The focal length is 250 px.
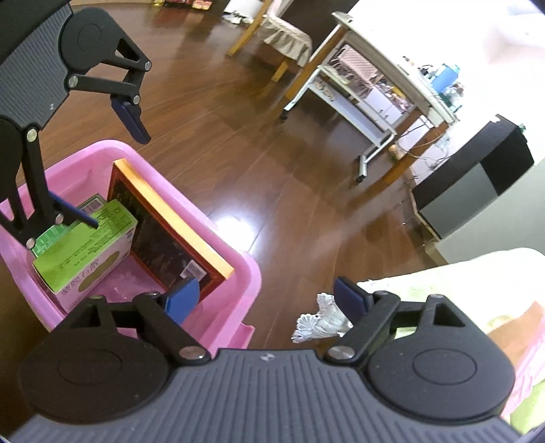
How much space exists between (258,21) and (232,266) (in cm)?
178.5

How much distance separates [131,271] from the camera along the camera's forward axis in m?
0.277

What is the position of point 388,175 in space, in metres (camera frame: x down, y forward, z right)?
(-0.332, 1.680, 0.863)

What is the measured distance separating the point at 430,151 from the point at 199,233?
184.8cm

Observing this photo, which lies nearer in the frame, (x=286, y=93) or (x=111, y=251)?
(x=111, y=251)

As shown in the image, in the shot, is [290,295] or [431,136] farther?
[431,136]

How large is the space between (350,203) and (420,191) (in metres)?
0.741

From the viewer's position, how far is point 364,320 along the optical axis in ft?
0.250

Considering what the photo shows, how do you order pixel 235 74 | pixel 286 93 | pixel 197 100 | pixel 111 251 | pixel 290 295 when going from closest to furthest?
pixel 111 251 < pixel 290 295 < pixel 197 100 < pixel 235 74 < pixel 286 93

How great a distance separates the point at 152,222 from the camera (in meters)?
0.225

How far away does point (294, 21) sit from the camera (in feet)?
10.425

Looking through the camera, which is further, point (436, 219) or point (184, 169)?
point (436, 219)

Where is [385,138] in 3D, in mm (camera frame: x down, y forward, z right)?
(-525, 1430, 731)

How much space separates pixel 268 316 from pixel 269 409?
1.890 feet

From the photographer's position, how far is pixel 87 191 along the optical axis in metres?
0.230

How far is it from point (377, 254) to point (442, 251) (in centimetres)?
82.2

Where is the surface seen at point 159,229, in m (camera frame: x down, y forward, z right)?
(0.008, 0.226, -0.105)

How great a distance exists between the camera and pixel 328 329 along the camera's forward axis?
34.9 centimetres

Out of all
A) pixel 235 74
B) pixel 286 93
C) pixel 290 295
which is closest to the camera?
pixel 290 295

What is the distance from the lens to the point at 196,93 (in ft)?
3.203

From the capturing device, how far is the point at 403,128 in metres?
1.490

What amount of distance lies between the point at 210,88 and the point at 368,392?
1270 millimetres

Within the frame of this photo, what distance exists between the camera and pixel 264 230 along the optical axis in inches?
29.20
